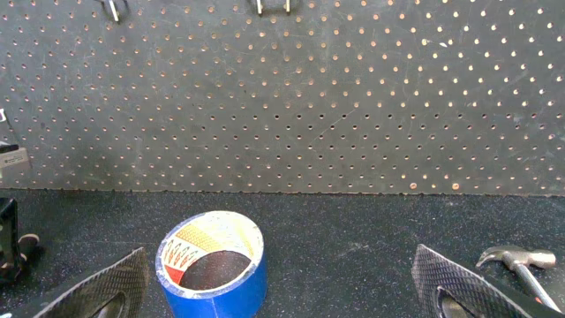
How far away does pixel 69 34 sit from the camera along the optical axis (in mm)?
317

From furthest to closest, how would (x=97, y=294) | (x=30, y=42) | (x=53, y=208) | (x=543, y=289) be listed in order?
(x=53, y=208) > (x=30, y=42) > (x=543, y=289) > (x=97, y=294)

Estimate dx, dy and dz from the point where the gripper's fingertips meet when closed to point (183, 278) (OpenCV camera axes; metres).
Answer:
(-0.093, 0.080, 0.174)

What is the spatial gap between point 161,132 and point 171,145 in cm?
2.0

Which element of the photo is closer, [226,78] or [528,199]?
[226,78]

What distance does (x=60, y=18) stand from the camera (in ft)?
1.019

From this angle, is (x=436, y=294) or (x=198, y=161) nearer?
(x=436, y=294)

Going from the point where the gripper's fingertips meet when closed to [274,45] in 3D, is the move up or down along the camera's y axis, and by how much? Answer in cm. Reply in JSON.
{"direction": "up", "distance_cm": 15.3}

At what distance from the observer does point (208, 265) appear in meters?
0.286

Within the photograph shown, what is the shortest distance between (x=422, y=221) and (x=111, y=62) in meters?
0.395

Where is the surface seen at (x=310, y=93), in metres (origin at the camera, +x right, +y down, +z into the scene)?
(0.033, -0.076, 0.321)

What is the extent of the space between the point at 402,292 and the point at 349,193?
0.142 meters

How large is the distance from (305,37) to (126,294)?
280 millimetres

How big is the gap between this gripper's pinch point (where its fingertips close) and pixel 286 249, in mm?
209

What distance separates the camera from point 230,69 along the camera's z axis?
1.044 feet

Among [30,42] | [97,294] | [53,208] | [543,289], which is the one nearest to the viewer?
[97,294]

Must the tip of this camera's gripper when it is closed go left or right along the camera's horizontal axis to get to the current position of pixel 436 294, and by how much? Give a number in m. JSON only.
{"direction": "right", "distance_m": 0.046}

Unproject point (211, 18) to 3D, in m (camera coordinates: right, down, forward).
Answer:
(-0.072, -0.148, 0.298)

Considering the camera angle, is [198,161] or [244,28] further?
[198,161]

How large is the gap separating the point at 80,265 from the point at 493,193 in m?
0.475

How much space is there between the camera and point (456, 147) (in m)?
0.334

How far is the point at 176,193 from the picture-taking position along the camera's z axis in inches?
15.40

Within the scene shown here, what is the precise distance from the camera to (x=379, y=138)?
1.105 ft

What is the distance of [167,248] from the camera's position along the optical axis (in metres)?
0.246

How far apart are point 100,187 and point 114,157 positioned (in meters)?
0.058

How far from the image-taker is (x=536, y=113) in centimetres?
31.1

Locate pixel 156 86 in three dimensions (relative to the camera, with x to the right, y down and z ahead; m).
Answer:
(-0.143, -0.088, 0.333)
